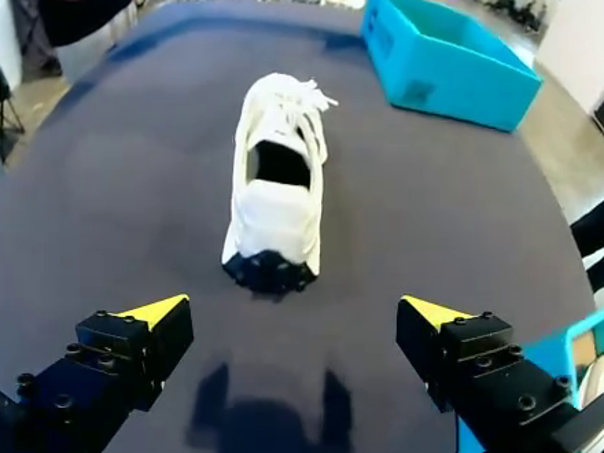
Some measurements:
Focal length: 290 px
Between the point at column 181, row 369 and the point at column 466, row 7, the lens is nearest to the point at column 181, row 369.
The point at column 335, row 338 appears at a camera distance of twenty-five centimetres.
The picture puts the point at column 520, row 316 at a depth of twenty-seven centimetres.
Looking through the camera, the point at column 385, row 150 is about thirty-eight centimetres away.
In this image, the depth of the point at column 520, row 190 is roughly thirty-nine centimetres.
